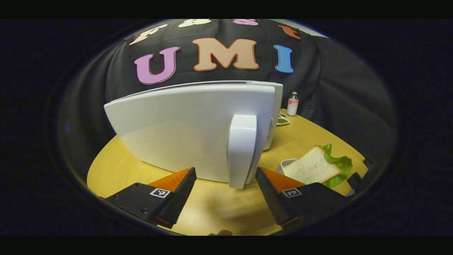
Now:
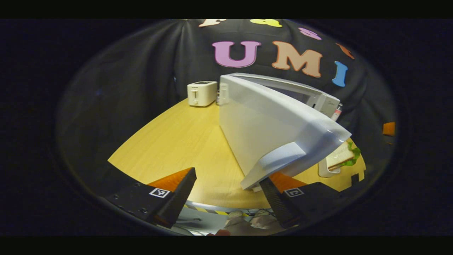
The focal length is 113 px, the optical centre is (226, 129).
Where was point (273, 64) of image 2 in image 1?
[195, 67]
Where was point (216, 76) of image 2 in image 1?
hidden
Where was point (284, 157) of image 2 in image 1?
moved
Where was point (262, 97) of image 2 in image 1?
moved
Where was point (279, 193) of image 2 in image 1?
on the gripper
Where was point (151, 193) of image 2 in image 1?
on the gripper
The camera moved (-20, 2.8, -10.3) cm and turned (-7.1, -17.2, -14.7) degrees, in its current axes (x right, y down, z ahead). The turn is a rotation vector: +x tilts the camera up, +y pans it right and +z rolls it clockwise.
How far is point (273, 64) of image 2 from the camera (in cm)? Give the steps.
Match in image 1: (195, 67)
Lens distortion: too large to triangulate
Estimated depth ≈ 55.0 cm
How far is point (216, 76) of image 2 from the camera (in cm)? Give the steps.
Match in image 1: hidden, so can't triangulate
Estimated depth ≈ 70.4 cm
